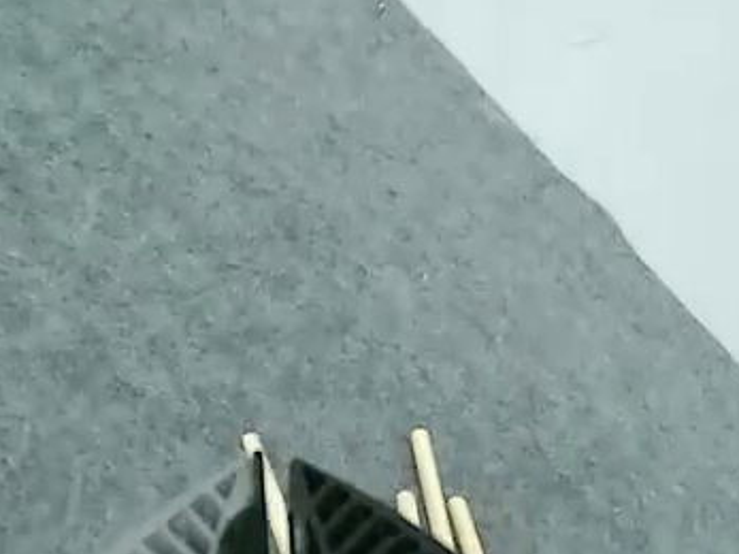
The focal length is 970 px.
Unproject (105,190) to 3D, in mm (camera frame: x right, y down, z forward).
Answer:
(-69, -22, 255)

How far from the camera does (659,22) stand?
42.9 cm

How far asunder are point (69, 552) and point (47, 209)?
3.46 inches

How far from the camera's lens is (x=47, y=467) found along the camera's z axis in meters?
0.201

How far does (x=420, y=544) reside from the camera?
107mm

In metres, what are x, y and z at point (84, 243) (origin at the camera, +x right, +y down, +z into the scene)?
(-0.070, -0.008, 0.239)

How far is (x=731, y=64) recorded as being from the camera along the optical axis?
1.377 ft

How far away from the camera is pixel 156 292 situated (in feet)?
0.800

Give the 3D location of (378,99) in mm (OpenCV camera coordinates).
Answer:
(3, -68, 383)

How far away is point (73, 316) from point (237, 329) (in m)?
0.046

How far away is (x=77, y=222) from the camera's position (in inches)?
9.52

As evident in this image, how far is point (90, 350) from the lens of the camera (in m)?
0.221

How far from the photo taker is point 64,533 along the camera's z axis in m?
0.194

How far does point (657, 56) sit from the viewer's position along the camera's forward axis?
17.13 inches

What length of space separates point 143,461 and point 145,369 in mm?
24

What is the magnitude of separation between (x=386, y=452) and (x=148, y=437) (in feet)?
0.246
